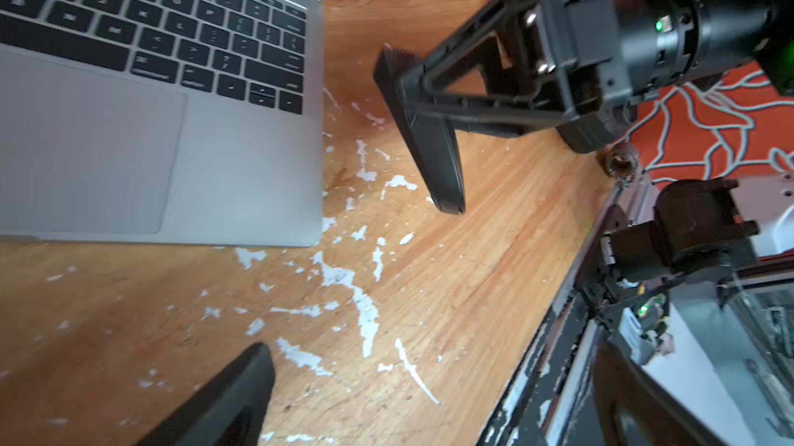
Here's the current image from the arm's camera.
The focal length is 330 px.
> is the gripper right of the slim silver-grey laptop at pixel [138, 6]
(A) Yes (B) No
(A) Yes
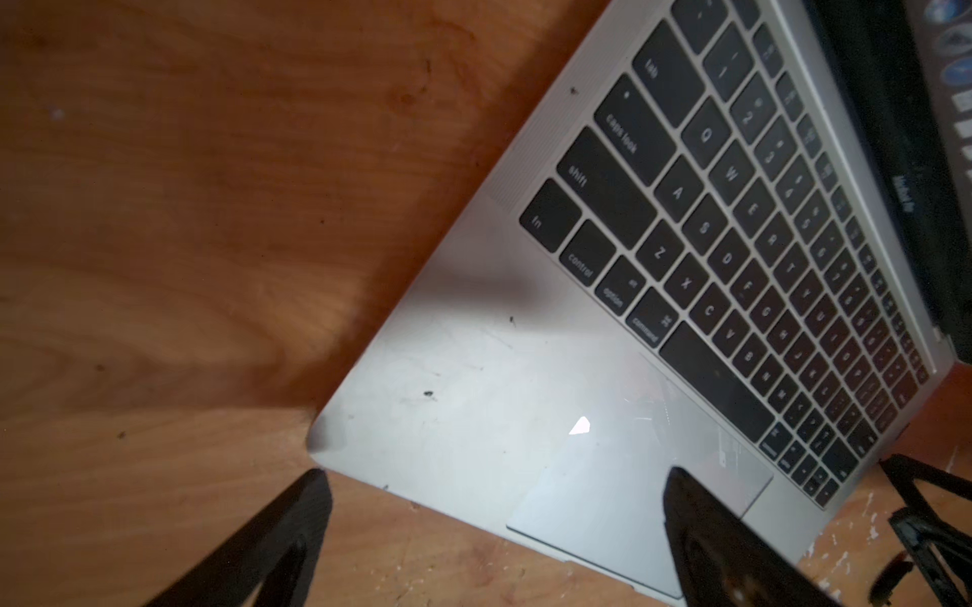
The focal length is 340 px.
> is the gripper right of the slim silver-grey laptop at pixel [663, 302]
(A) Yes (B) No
(B) No
